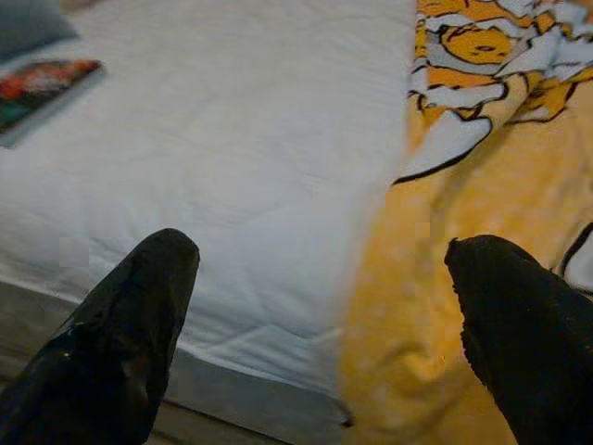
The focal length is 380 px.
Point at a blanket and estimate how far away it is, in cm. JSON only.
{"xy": [491, 185], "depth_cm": 31.6}
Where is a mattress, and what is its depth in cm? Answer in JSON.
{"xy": [242, 139], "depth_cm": 42.2}
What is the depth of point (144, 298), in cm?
7.1
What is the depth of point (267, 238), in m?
0.333
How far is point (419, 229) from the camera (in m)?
0.280
